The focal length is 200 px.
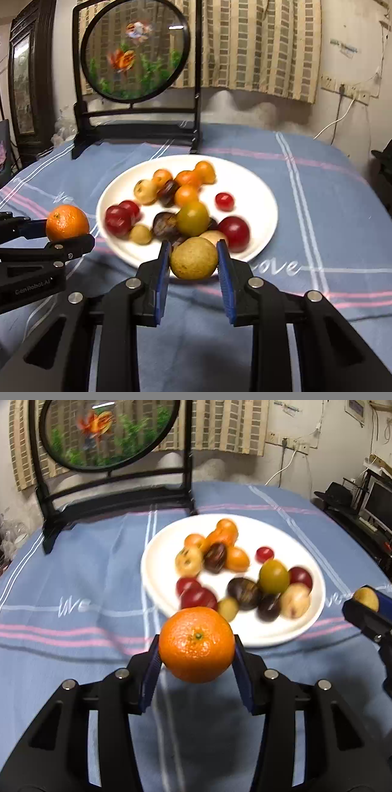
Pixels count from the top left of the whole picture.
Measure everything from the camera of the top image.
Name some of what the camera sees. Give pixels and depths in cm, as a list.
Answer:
- small yellow-brown fruit [193,258]: 10.4 cm
- black stand [134,54]: 36.1 cm
- blue striped tablecloth [341,217]: 26.0 cm

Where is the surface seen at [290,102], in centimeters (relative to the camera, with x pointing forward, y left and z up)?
(88.5, -50.6, 49.9)

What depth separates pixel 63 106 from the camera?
119.8 centimetres

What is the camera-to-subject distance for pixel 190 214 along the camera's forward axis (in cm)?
21.4

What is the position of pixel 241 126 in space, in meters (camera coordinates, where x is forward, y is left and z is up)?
(0.590, -0.145, 0.223)

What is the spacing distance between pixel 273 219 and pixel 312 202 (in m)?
0.114

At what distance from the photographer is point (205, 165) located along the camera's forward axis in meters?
0.334

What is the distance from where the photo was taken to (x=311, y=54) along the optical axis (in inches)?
24.19

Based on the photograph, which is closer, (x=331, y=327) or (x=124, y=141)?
(x=331, y=327)

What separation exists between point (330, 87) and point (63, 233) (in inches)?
47.80

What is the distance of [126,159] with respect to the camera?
16.85 inches

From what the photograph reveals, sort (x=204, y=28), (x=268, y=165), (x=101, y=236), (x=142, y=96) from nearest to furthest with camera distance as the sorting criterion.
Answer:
(x=101, y=236) → (x=268, y=165) → (x=142, y=96) → (x=204, y=28)

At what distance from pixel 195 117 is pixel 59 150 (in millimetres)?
421

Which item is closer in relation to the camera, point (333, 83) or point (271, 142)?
point (271, 142)

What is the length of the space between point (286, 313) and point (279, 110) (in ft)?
3.566

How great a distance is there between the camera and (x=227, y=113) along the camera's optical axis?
1.019 m

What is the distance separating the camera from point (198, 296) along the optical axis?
189 mm

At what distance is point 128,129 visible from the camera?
48.2 centimetres
